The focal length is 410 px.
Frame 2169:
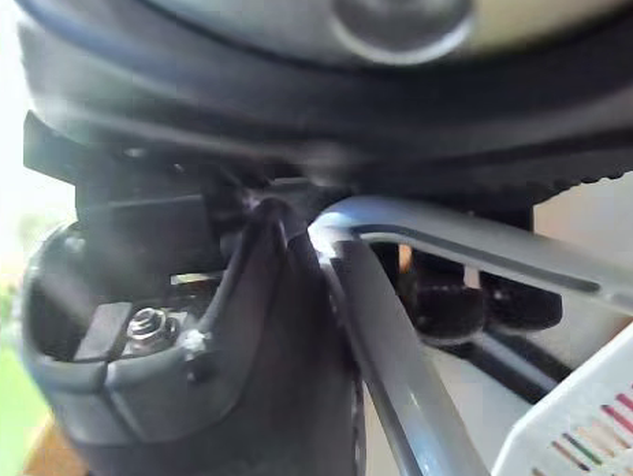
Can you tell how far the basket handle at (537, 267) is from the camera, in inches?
I'd say 3 inches.
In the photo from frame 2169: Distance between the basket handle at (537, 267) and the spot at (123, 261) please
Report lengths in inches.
Approximately 3 inches.
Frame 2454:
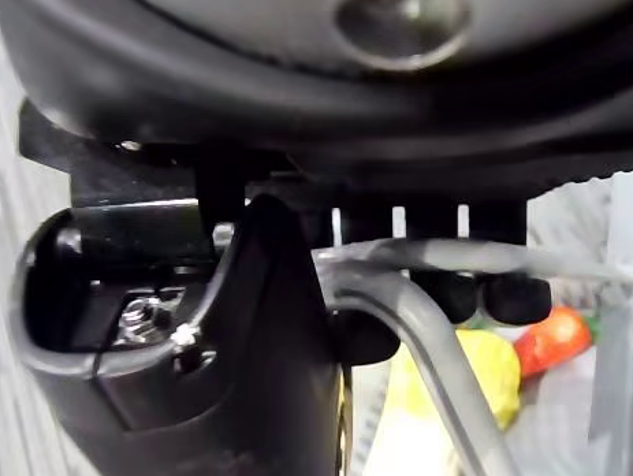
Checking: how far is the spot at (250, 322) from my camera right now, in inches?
Roughly 2 inches from the viewpoint.
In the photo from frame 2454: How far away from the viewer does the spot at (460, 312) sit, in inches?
The depth is 4 inches.
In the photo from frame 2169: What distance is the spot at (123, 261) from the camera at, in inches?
About 3 inches.
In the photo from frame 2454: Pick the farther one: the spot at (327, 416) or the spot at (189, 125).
The spot at (327, 416), it's more distant.
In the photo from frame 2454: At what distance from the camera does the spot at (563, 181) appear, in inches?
I'd estimate 3 inches.
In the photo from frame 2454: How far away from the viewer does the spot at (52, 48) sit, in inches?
It's roughly 2 inches from the lens.
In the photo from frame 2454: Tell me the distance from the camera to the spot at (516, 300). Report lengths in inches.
About 4 inches.
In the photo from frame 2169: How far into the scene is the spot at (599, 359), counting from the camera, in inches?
Somewhere near 8 inches.
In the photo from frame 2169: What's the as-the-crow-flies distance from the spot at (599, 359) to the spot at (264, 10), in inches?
Estimated: 10 inches.
